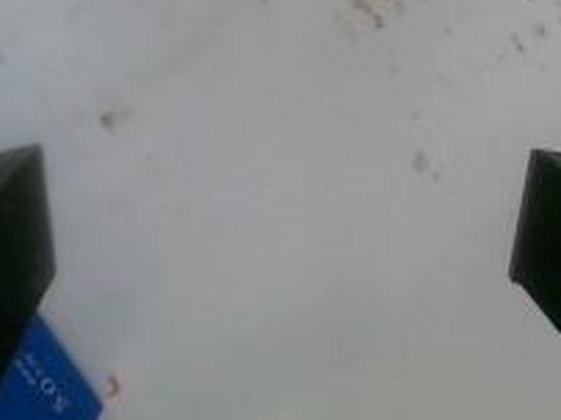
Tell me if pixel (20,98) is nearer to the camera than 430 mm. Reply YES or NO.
YES
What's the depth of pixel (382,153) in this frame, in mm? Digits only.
276
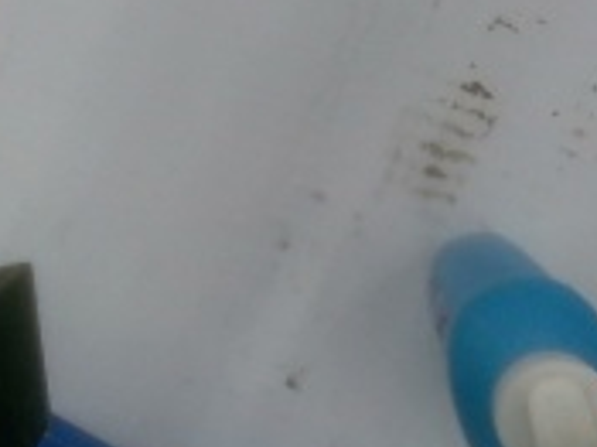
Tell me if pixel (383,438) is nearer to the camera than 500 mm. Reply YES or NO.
YES
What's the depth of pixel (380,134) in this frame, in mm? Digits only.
386
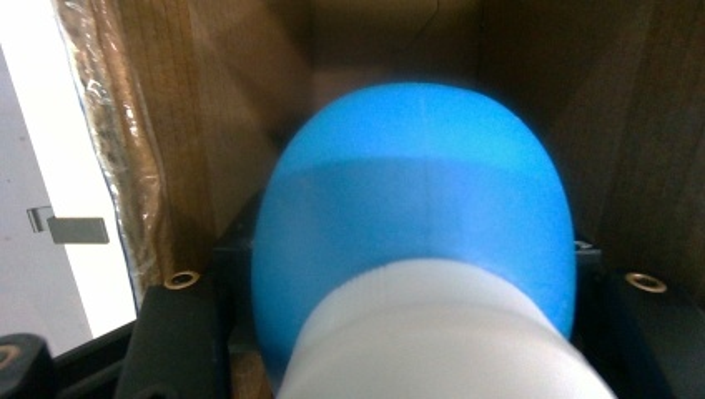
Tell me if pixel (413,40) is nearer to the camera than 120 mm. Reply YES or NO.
NO
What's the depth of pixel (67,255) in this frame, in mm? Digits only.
289
